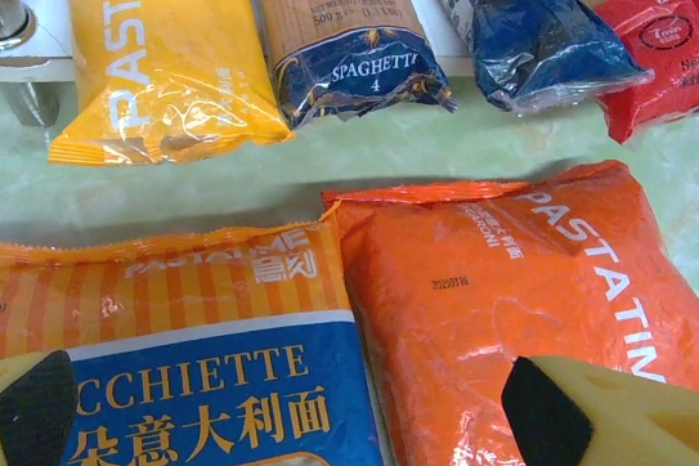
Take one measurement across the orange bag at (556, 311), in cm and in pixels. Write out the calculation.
True span ~ 15.1 cm
Edge pixels: (372, 361), (681, 278)
Span in the image = sqrt((681 - 372)**2 + (361 - 278)**2) = 320 px
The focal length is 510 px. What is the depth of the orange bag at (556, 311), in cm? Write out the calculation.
Depth = focal length * true span / span in the image = 510 * 15.1 / 320 = 24.1 cm
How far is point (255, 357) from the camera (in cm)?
18.6
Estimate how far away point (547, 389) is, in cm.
7.9
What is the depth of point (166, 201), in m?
0.268
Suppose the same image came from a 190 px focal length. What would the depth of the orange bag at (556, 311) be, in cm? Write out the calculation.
Depth = focal length * true span / span in the image = 190 * 15.1 / 320 = 9.0 cm
